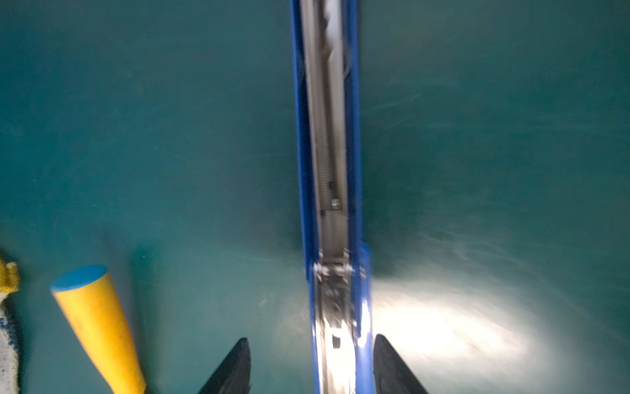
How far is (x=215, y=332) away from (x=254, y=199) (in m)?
0.095

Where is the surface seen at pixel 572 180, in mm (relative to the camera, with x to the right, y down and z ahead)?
(105, -6, 94)

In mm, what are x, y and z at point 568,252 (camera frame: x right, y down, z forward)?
(110, 22, 98)

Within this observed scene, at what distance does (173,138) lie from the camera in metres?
0.132

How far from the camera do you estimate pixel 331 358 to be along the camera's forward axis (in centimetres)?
11.1

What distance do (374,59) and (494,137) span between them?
0.196ft

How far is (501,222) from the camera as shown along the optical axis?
0.334 ft

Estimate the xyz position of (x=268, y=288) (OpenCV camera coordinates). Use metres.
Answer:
(-0.028, 0.052, 0.134)

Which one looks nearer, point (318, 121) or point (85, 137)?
point (318, 121)

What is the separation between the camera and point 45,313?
188 mm

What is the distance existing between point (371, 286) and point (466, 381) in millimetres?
68

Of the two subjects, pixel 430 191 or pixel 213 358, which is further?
pixel 213 358

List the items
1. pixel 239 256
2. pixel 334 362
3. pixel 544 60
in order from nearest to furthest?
pixel 544 60 → pixel 334 362 → pixel 239 256

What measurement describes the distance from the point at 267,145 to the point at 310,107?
0.031 m

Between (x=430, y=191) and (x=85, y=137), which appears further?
(x=85, y=137)

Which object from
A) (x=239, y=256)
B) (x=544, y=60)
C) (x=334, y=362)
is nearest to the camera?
(x=544, y=60)

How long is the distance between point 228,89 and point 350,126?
0.068 m

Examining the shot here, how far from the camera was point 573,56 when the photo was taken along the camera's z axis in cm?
8.9

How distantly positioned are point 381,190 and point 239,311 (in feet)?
0.369

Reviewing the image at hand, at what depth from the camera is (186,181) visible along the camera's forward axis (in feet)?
0.443

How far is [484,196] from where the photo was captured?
4.01 inches

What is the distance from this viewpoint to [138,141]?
0.453ft

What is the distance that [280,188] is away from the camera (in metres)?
0.123
